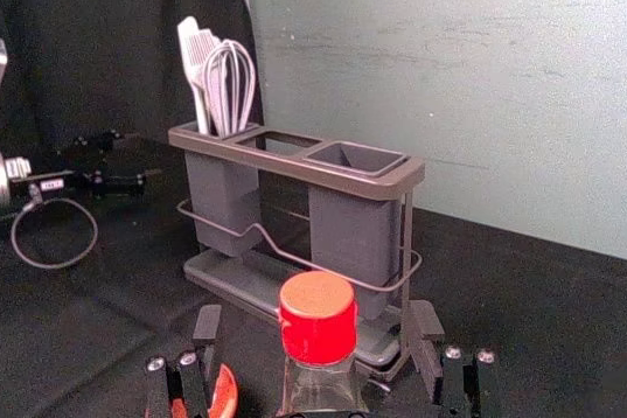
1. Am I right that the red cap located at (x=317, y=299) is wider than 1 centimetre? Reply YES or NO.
YES.
